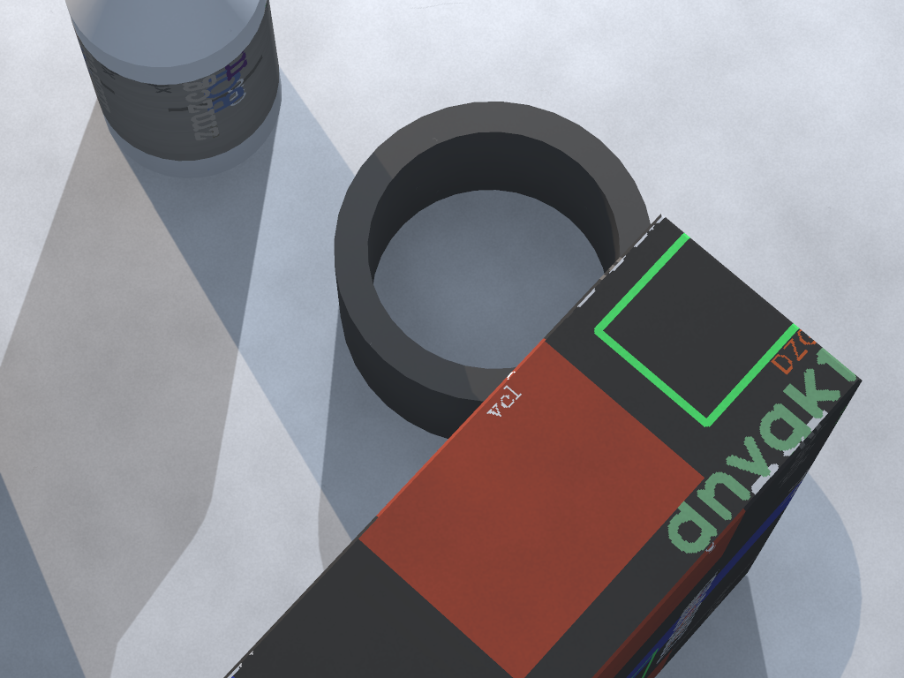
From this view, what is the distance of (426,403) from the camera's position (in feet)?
2.321

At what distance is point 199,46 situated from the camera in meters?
0.679

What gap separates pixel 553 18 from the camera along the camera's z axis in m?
0.781

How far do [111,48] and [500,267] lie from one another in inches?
5.88

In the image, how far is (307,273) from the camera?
2.470ft

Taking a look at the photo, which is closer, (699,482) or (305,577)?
(699,482)

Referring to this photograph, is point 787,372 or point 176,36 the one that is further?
point 176,36

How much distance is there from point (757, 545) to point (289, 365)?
169 millimetres

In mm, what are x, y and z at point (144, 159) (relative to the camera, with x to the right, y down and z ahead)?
(-99, -58, 756)

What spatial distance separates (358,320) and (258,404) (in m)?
0.060

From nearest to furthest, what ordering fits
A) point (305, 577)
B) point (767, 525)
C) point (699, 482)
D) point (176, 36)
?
point (699, 482) < point (767, 525) < point (176, 36) < point (305, 577)

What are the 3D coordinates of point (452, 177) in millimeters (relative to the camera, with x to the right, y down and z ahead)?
(0, -51, 747)

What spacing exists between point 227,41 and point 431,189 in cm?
9.6

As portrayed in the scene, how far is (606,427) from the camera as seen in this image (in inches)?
20.69

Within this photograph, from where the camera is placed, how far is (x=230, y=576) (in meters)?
0.722

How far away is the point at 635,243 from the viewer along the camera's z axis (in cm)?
54.0

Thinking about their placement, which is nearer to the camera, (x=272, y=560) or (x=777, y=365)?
(x=777, y=365)

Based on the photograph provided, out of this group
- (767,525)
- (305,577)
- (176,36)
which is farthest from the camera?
(305,577)

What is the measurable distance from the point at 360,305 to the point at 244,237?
2.90 inches

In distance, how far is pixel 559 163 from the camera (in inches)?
28.54

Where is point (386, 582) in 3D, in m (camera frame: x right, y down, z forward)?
(-0.014, 0.053, 0.514)

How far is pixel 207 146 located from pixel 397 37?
3.18 inches

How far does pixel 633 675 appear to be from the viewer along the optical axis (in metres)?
0.614
